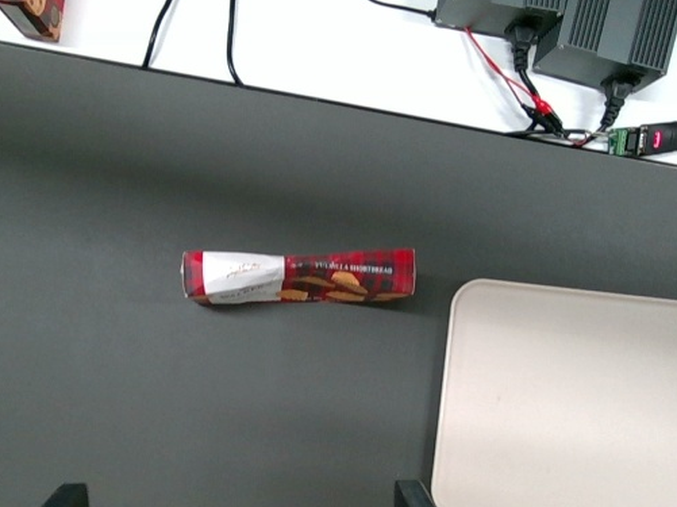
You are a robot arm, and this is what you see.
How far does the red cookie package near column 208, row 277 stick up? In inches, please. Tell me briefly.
I'd say 4.4 inches.

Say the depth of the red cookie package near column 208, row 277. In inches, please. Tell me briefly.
Maybe 18.3 inches.

